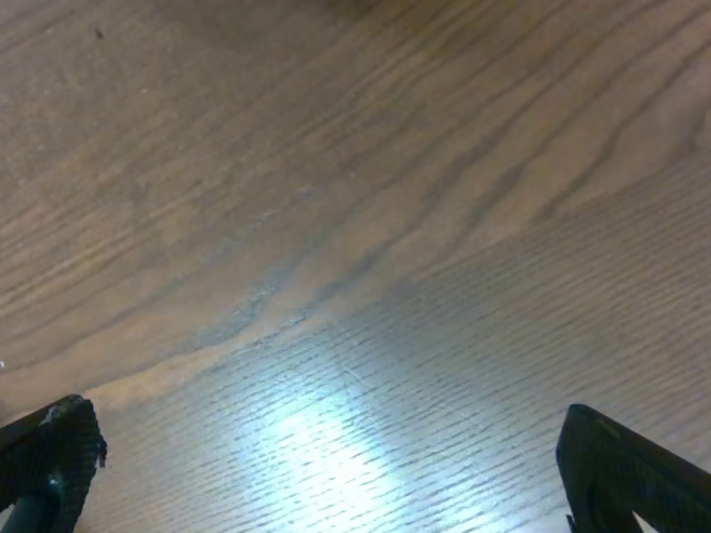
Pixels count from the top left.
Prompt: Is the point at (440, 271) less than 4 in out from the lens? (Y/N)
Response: N

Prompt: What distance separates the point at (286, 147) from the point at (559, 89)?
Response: 5.1 in

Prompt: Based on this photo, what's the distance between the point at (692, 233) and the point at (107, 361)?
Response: 12.0 in

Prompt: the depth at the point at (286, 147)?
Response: 9.1 in

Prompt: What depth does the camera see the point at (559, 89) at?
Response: 8.9 in

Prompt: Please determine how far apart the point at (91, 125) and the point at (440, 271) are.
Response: 7.5 in

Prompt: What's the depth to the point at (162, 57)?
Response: 8.8 in

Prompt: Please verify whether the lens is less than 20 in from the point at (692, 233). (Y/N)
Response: Y

